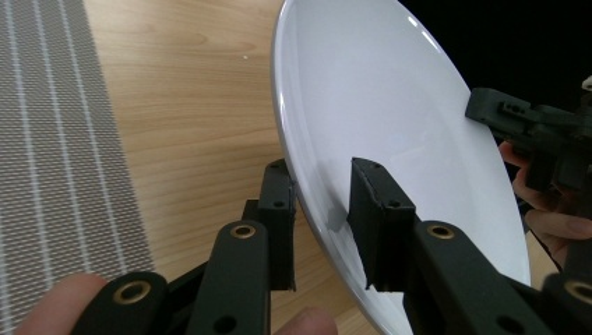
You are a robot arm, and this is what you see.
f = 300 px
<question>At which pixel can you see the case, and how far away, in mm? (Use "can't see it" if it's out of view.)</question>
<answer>can't see it</answer>
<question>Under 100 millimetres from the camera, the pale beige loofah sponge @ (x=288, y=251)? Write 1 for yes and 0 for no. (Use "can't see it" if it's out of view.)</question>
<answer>can't see it</answer>
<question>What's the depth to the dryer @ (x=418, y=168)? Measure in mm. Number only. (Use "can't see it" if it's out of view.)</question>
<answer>can't see it</answer>
